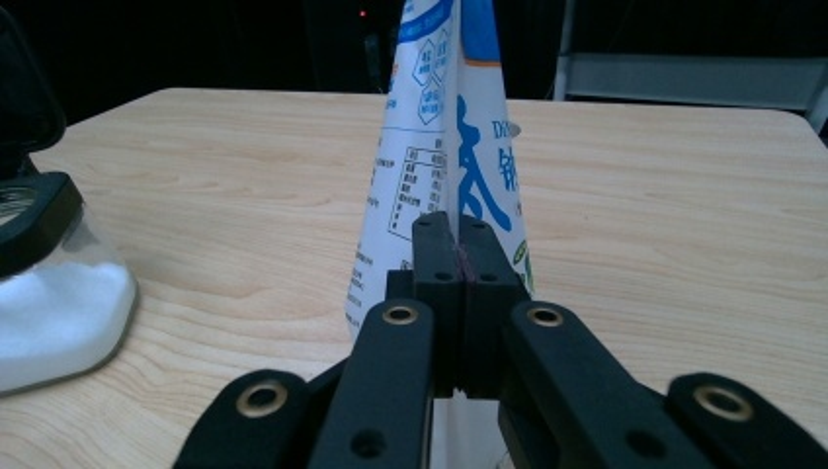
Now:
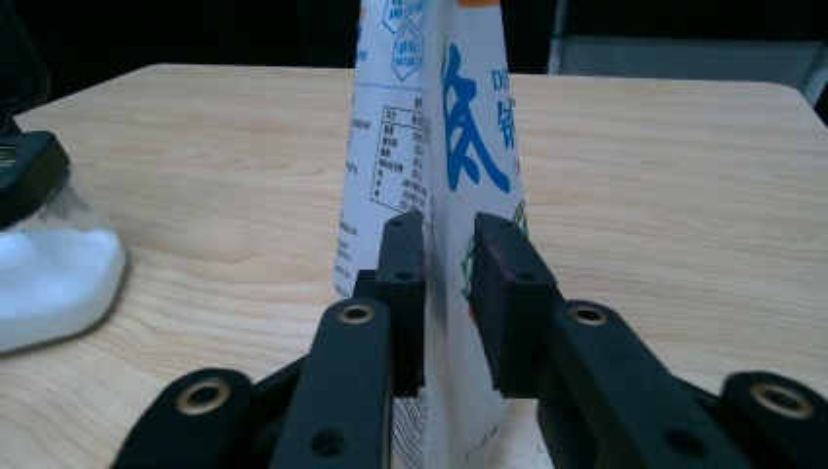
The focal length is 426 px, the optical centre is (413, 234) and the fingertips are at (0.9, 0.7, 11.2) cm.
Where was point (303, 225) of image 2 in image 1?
[310, 258]
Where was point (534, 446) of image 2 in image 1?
out of view
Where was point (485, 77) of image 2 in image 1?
[487, 126]
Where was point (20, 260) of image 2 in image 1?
[33, 298]
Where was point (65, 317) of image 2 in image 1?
[75, 354]
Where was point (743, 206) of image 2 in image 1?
[749, 241]
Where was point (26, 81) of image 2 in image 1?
[43, 124]
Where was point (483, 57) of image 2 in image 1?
[485, 109]
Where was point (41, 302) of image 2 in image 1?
[51, 340]
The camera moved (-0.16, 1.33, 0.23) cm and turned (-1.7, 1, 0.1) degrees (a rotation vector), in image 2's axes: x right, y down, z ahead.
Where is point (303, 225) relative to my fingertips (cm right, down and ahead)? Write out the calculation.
In image 1: (310, 258)
Lens distortion: small
Without the rotation = (310, 258) rotated by (1.7, -1, -0.1) degrees = (302, 246)
Disparity in y = 246 - 225 = 21 px
Pixels from centre = 246 - 234 = 12 px
Depth = (focal length × move down - pixels from centre × move ahead) / disparity = (426 × 1.33 - 12 × 0.23) / 21 = (566.58 - 2.76) / 21 = 563.82 / 21 = 26.8 cm
Right of the camera = (x - centre x) × depth / focal length = (303 - 413) × 26.8 / 426 = -6.9 cm
Down from the camera = (y - centre y) × depth / focal length = (225 - 234) × 26.8 / 426 = -0.6 cm
From the fingertips = (right, down, depth) - fingertips = (-6.9, -0.6, 26.8) - (0.9, 0.7, 11.2) = (-7.8, -1.3, 15.6) cm
If I closed now, would that point be between the fingertips? no
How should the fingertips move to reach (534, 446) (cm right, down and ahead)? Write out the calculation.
In image 1: out of view, so can't triangulate
Depth ≈ 14.7 cm
Right of the camera = (x - centre x) × depth / focal length = (534 - 413) × 14.7 / 426 = 4.2 cm
Down from the camera = (y - centre y) × depth / focal length = (446 - 234) × 14.7 / 426 = 7.3 cm
From the fingertips = (right, down, depth) - fingertips = (4.2, 7.3, 14.7) - (0.9, 0.7, 11.2) = (3.3, 6.6, 3.5) cm
If I closed now, would that point be between the fingertips? no
